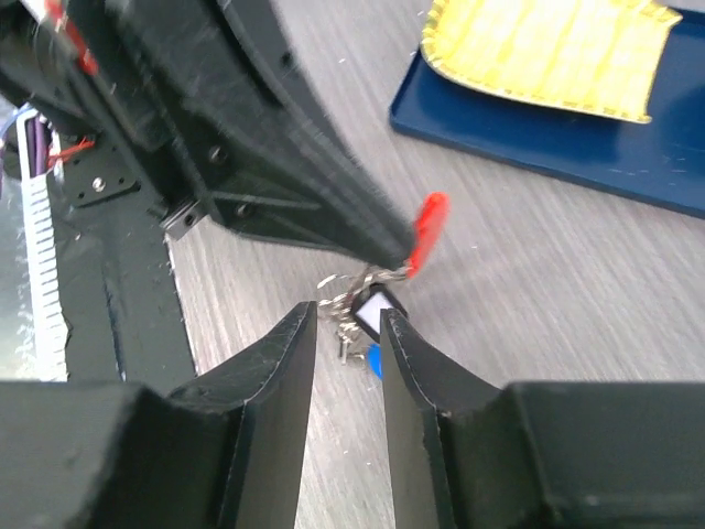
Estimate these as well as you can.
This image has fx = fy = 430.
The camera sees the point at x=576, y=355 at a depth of 32.4 centimeters.
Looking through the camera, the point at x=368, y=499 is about 30.4 centimeters away.
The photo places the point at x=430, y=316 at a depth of 34.4 centimeters.
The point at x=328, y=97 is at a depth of 42.5 centimeters.
